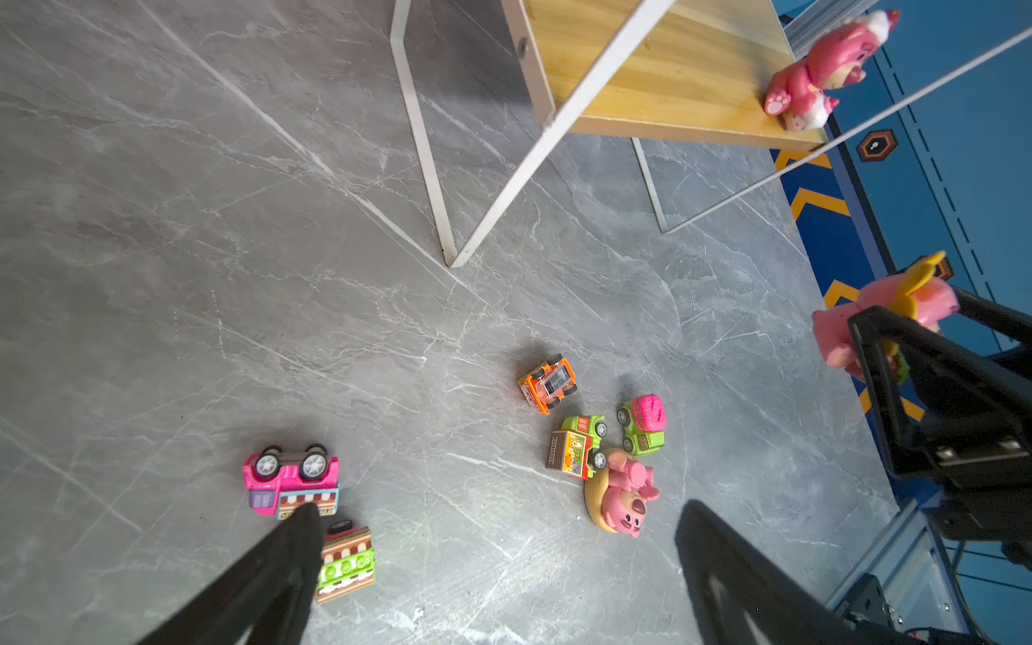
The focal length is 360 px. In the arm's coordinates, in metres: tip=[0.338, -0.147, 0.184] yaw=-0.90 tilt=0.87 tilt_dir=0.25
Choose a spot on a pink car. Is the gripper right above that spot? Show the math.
Pink car: pixel (288, 480)
Going straight down, the gripper lands at: (384, 473)
Error right in the image ≈ -0.056 m
Error up in the image ≈ 0.001 m
Image right, in the arm's axes = (cos(yaw), sin(yaw)) = (cos(-0.90), sin(-0.90)) = (0.622, -0.783)
Image up, in the arm's axes = (-sin(yaw), cos(yaw)) = (0.783, 0.622)
Move = error right * image right + error up * image up = -0.056 * (0.622, -0.783) + 0.001 * (0.783, 0.622) = (-0.034, 0.044) m
Target = tip + move = (0.338, -0.147) + (-0.034, 0.044) = (0.304, -0.103) m
Distance to move = sqrt((-0.034)^2 + 0.044^2) = 0.056 m
Lined up (within 0.02 m)? 0.056 >= 0.02, so no
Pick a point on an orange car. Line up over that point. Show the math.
Orange car: pixel (550, 384)
Going straight down, the gripper lands at: (384, 473)
Error right in the image ≈ 0.113 m
Error up in the image ≈ 0.059 m
Image right, in the arm's axes = (cos(yaw), sin(yaw)) = (cos(-0.90), sin(-0.90)) = (0.622, -0.783)
Image up, in the arm's axes = (-sin(yaw), cos(yaw)) = (0.783, 0.622)
Move = error right * image right + error up * image up = 0.113 * (0.622, -0.783) + 0.059 * (0.783, 0.622) = (0.116, -0.052) m
Target = tip + move = (0.338, -0.147) + (0.116, -0.052) = (0.454, -0.199) m
Distance to move = sqrt(0.116^2 + (-0.052)^2) = 0.127 m
Lined up before moving (within 0.02 m)? 0.127 >= 0.02, so no
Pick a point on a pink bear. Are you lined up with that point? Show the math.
Pink bear: pixel (829, 70)
Going straight down, the gripper lands at: (384, 473)
Error right in the image ≈ 0.217 m
Error up in the image ≈ 0.226 m
Image right, in the arm's axes = (cos(yaw), sin(yaw)) = (cos(-0.90), sin(-0.90)) = (0.622, -0.783)
Image up, in the arm's axes = (-sin(yaw), cos(yaw)) = (0.783, 0.622)
Move = error right * image right + error up * image up = 0.217 * (0.622, -0.783) + 0.226 * (0.783, 0.622) = (0.312, -0.029) m
Target = tip + move = (0.338, -0.147) + (0.312, -0.029) = (0.650, -0.176) m
Distance to move = sqrt(0.312^2 + (-0.029)^2) = 0.313 m
Lined up (within 0.02 m)? 0.313 >= 0.02, so no
